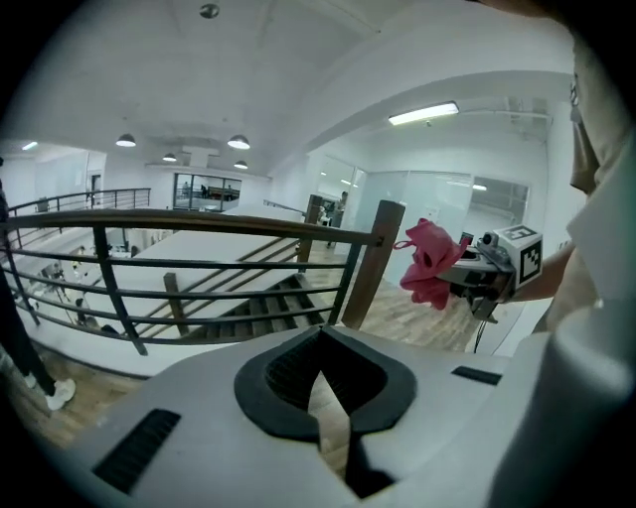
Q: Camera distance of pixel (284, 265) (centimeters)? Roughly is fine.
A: The camera is 81 centimeters from pixel (284, 265).
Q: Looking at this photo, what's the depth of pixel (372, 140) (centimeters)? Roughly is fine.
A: 340 centimeters from the camera.
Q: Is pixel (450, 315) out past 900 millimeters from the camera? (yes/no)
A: Yes
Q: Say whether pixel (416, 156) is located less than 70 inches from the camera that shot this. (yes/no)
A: No
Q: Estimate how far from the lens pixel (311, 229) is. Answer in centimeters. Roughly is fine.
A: Its depth is about 77 centimeters.
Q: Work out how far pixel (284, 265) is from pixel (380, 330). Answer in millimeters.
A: ~1454 millimeters
